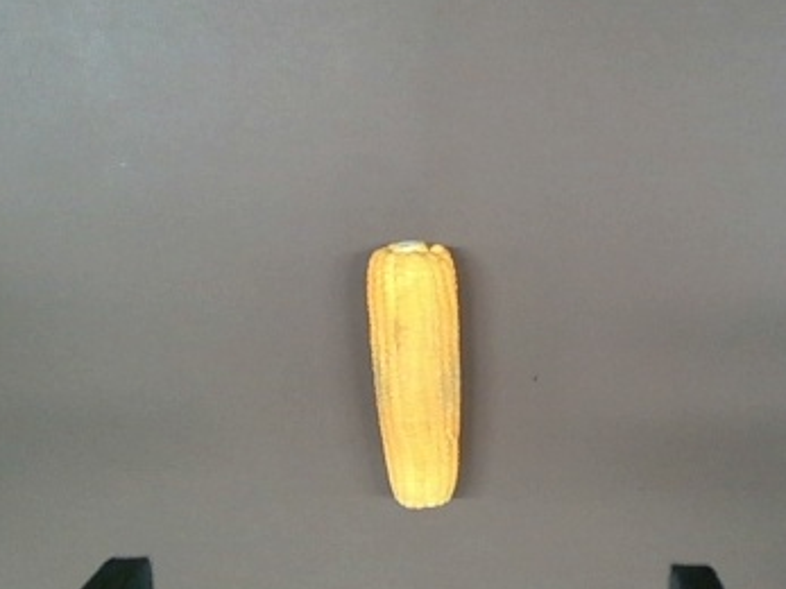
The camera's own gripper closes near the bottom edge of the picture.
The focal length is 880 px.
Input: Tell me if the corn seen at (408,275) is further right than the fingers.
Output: no
